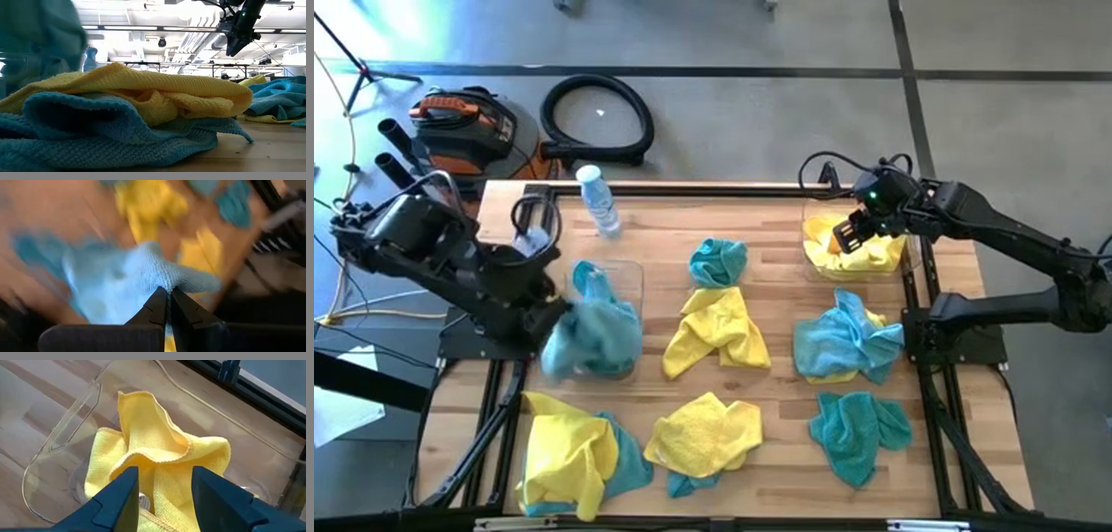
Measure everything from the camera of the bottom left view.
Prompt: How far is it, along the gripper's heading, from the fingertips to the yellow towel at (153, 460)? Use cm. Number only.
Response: 9.5

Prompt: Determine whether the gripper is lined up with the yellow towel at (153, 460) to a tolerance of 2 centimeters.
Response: No.

